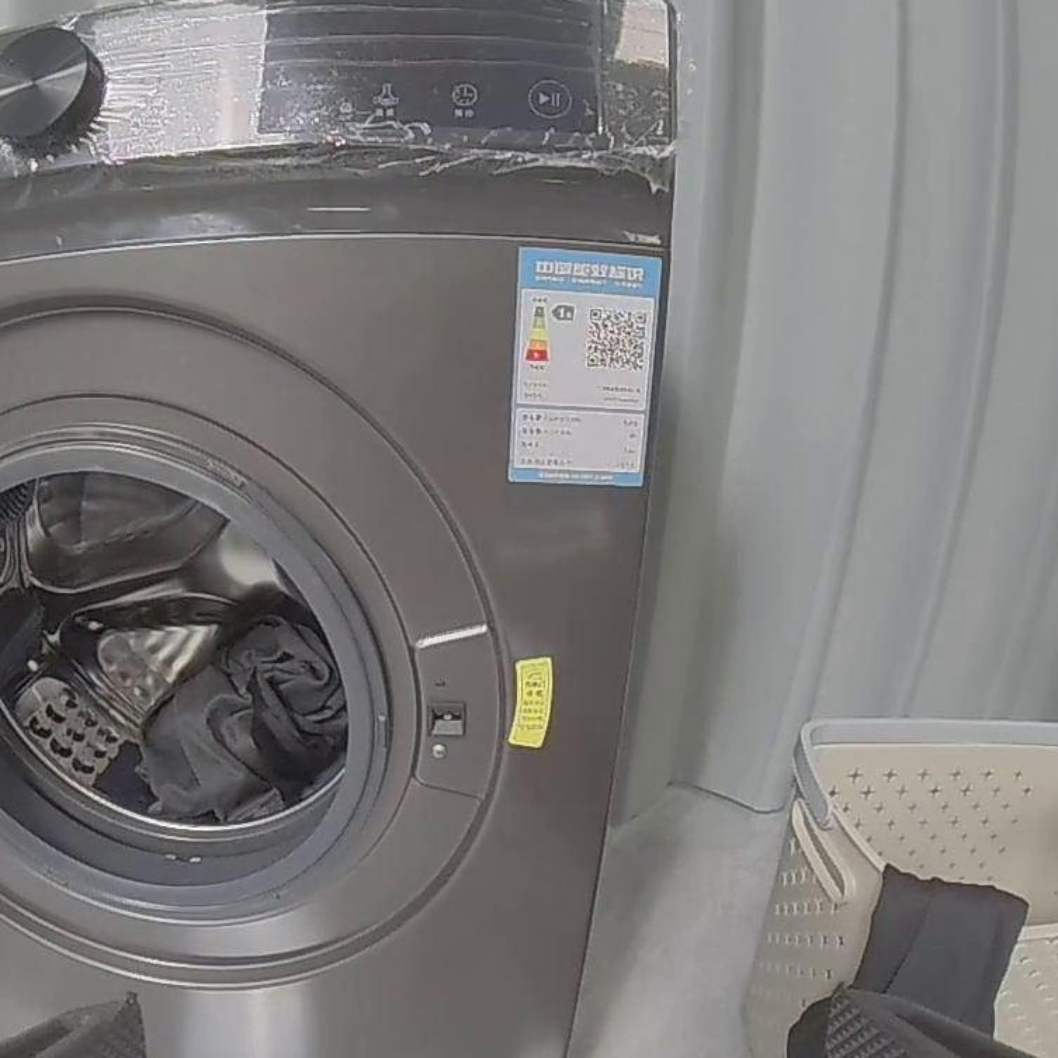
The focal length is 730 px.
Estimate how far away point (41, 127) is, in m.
0.260
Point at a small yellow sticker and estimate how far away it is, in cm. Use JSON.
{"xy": [531, 697], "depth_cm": 39.8}
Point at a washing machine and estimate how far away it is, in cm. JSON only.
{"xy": [572, 857], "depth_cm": 44.6}
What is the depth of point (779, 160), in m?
0.776
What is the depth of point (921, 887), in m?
0.428
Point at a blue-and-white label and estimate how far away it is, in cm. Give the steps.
Location: (588, 368)
Edges: (579, 484), (590, 251)
Apparent span = √((590 − 579)² + (484 − 251)²) = 233 px
Physical span ≈ 11.0 cm
Distance = focal length × physical span ÷ apparent span = 730 × 11.0 ÷ 233 = 34.5 cm
